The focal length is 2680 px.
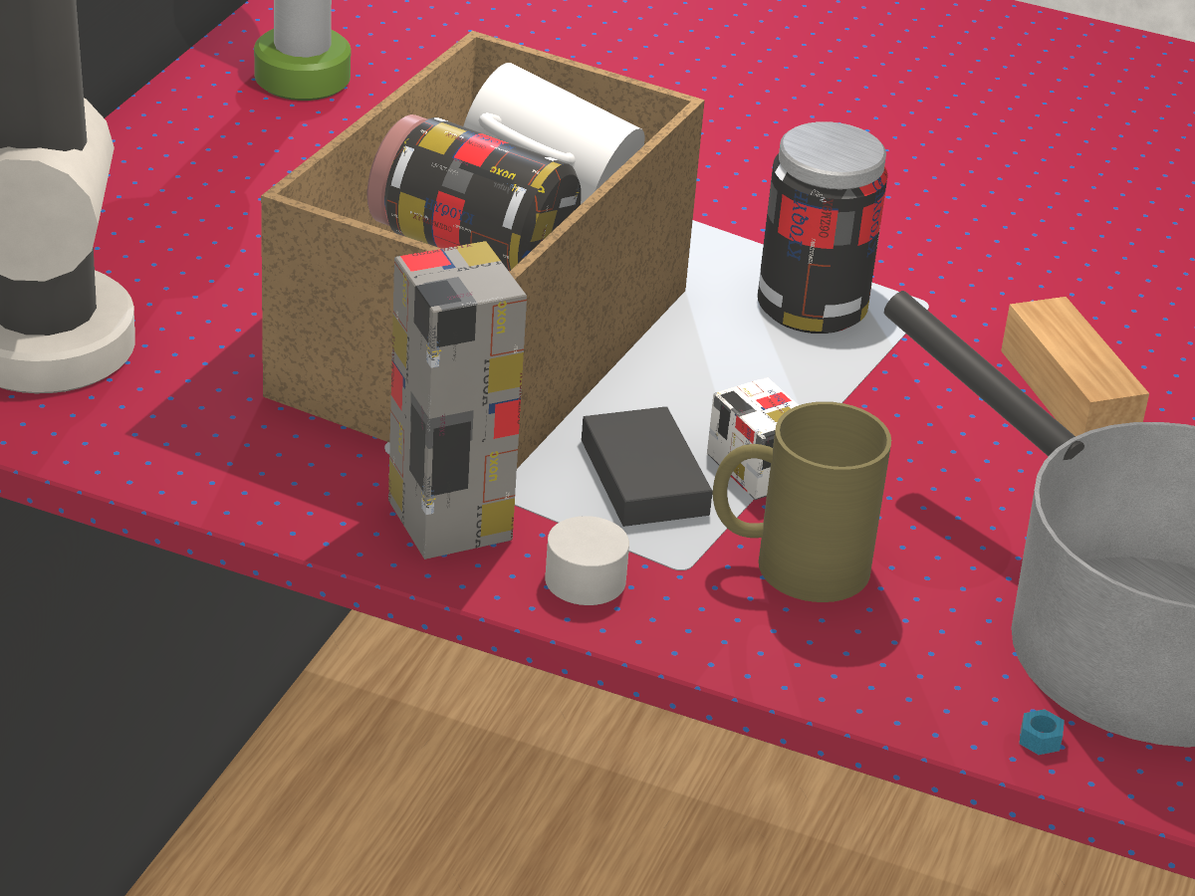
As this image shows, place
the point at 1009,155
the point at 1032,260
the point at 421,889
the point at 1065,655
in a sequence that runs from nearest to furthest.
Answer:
1. the point at 1065,655
2. the point at 1032,260
3. the point at 1009,155
4. the point at 421,889

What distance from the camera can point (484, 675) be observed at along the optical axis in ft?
10.146

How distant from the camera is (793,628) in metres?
1.780

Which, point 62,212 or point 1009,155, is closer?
point 62,212

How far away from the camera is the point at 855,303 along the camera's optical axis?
206.2cm

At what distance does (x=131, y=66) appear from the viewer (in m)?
2.293

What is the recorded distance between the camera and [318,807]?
2898mm

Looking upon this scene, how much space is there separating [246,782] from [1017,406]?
136.6 cm

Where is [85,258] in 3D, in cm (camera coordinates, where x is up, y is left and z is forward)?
(13.7, 36.9, 192.8)

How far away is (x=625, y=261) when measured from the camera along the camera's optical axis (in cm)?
196.9

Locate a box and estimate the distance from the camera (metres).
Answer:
[645,466], 1.877 metres

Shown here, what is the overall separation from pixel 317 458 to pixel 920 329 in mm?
435

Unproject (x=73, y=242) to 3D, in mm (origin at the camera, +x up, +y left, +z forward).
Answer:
(144, 368, 1877)

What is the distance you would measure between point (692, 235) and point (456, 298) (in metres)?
0.504

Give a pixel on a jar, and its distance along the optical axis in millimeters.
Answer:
(468, 188), 1878 millimeters

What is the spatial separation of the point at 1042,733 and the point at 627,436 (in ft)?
1.266

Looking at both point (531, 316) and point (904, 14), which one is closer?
point (531, 316)

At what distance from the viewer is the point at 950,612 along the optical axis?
1.805m

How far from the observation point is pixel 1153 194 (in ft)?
7.497
